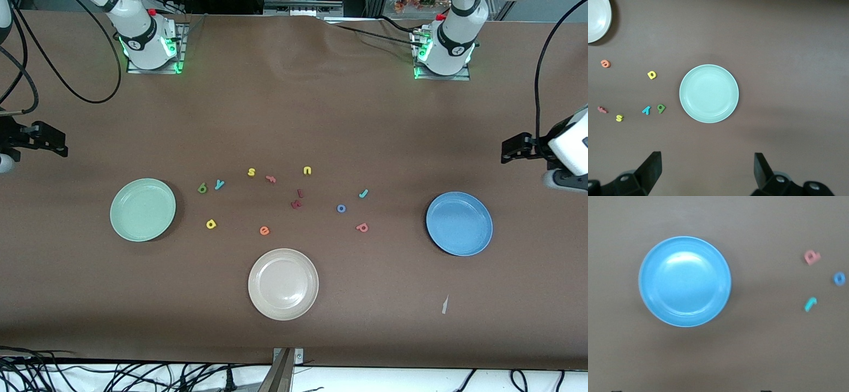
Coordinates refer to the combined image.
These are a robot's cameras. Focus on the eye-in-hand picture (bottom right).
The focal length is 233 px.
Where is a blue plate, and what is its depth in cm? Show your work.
Location: (685, 282)
Edges: (638, 281), (731, 281)
Apparent size = 731 - 638 = 93 px
Real size ≈ 20.1 cm
Depth = focal length * real size / apparent size = 233 * 20.1 / 93 = 50.4 cm
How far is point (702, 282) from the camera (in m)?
0.524
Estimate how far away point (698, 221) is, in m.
0.500
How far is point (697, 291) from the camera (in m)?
0.529
